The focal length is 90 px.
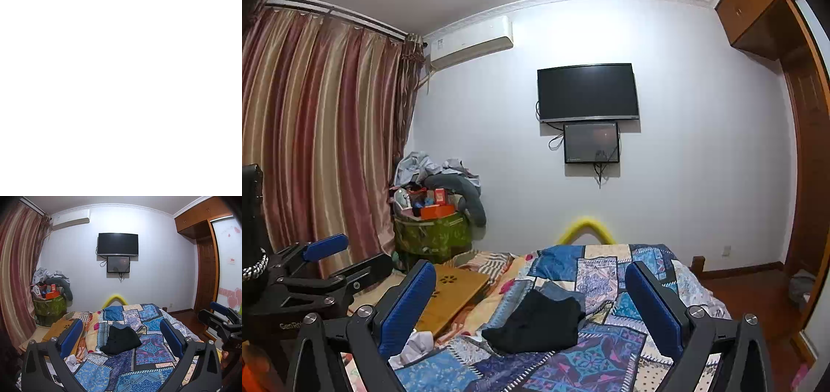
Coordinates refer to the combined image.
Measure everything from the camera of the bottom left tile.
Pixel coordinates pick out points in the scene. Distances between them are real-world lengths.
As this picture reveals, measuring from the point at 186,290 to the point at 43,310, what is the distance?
10.277 ft

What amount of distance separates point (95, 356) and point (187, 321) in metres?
2.024

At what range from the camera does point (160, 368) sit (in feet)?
0.883

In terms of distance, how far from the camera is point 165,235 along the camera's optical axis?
1.600 m

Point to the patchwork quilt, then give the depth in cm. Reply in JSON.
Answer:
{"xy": [151, 348], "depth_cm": 44.7}

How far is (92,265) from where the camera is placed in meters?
1.585

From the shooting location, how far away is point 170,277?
181.9cm

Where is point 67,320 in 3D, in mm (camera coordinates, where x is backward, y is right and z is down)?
(-902, -613, 311)

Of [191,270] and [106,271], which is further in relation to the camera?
[191,270]

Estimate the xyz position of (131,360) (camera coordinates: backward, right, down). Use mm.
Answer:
(-365, 47, 332)

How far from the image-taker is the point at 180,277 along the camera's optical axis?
1.859m

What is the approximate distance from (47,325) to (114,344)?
5.226ft

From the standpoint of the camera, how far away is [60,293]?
55.00 inches

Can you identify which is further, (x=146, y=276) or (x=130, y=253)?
(x=146, y=276)

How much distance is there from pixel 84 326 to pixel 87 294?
3.143 feet

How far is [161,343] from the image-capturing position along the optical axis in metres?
0.499

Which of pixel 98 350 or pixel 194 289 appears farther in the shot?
pixel 194 289

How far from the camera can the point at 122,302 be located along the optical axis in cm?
178.5
